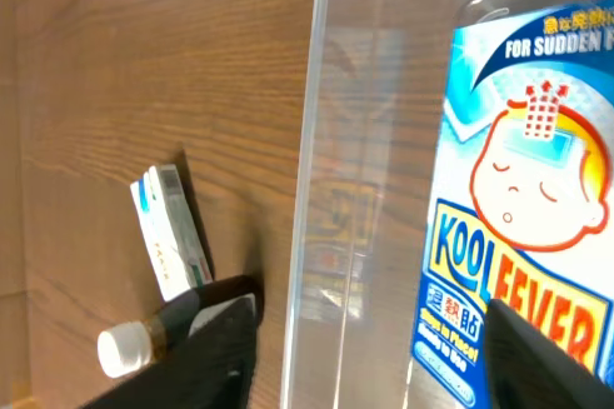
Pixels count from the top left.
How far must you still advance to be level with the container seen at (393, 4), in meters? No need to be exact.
0.19 m.
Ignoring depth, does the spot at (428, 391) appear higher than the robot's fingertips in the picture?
No.
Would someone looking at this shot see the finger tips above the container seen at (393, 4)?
No.
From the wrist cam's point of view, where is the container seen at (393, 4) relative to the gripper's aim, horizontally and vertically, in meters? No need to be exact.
Right: 0.01 m / up: 0.07 m.
